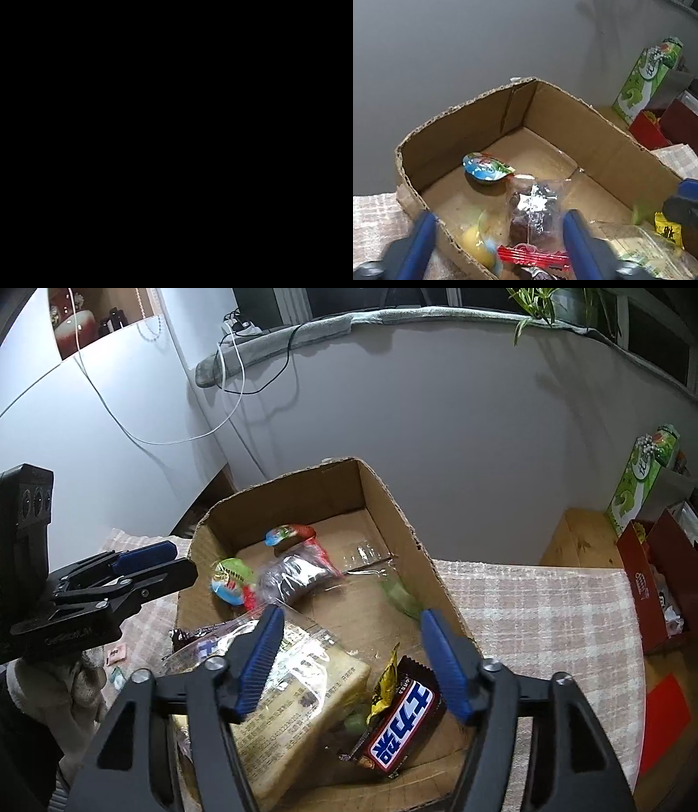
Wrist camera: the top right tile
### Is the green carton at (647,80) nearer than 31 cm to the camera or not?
No

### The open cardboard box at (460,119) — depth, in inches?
7.8 in

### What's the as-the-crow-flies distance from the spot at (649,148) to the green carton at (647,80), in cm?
20.5 cm

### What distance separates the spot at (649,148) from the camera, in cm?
76.6 cm

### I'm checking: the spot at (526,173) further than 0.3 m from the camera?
No

